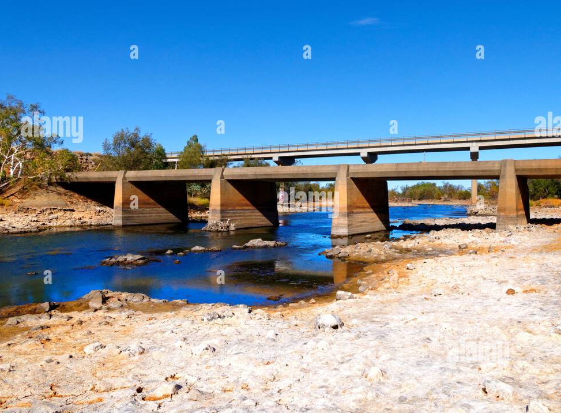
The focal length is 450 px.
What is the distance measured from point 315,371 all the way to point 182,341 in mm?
3439

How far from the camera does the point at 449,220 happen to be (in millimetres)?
55650

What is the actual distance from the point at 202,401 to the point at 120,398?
1.22 m

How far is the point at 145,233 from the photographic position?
1874 inches

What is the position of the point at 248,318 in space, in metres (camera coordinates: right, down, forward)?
(-0.82, 2.88, 11.56)

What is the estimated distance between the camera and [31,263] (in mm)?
27552

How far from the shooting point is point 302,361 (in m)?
7.66

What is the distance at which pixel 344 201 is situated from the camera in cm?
4403

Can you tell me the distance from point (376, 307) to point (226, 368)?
5732 millimetres

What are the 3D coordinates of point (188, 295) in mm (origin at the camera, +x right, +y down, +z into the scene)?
(-3741, 3645, 18602)

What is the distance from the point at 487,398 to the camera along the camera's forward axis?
5.67 meters

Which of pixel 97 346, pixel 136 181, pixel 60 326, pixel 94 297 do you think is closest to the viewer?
pixel 97 346

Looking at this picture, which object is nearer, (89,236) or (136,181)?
(89,236)

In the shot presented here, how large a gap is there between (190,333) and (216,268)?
15.5 meters

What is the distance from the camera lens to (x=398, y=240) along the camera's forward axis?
35.3 m

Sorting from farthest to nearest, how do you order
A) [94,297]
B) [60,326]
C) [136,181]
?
[136,181] > [94,297] > [60,326]

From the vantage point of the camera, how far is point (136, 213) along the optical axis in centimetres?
5724

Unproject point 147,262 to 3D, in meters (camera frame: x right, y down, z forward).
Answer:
(-8.06, 3.43, 27.96)

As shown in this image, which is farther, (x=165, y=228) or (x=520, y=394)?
(x=165, y=228)

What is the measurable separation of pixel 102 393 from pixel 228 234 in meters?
40.2

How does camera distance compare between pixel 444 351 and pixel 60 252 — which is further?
pixel 60 252

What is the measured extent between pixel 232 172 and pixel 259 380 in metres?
46.7

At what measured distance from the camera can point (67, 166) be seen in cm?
6321
